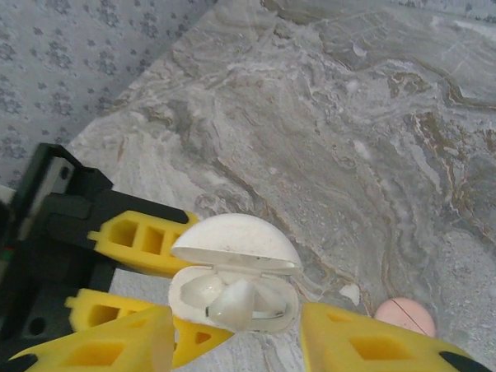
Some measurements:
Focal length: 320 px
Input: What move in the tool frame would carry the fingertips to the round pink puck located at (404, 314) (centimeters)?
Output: Right by 15.4 cm; down by 14.8 cm; forward by 14.7 cm.
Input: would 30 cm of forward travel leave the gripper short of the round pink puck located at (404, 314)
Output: No.
